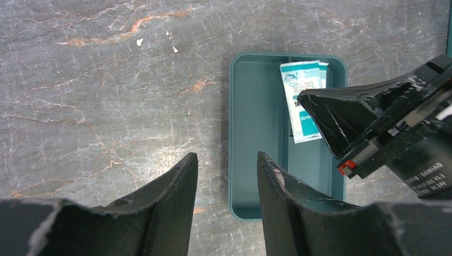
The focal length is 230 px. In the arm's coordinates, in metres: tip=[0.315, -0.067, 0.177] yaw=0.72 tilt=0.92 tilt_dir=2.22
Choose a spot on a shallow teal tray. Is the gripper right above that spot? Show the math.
Shallow teal tray: pixel (259, 122)
Going straight down, the gripper lands at: (217, 146)
Gap right in the picture ≈ 0.059 m
Gap up in the picture ≈ 0.032 m
Picture right, in the arm's axes = (cos(yaw), sin(yaw)) = (cos(0.72), sin(0.72)) = (0.752, 0.659)
Picture up, in the arm's axes = (-sin(yaw), cos(yaw)) = (-0.659, 0.752)
Move = gap right × picture right + gap up × picture up = 0.059 × (0.752, 0.659) + 0.032 × (-0.659, 0.752) = (0.023, 0.063) m
New position = tip + move = (0.315, -0.067) + (0.023, 0.063) = (0.338, -0.004) m
Distance to move = √(0.023² + 0.063²) = 0.067 m
Lined up (within 0.02 m)? 0.067 ≥ 0.02, so no
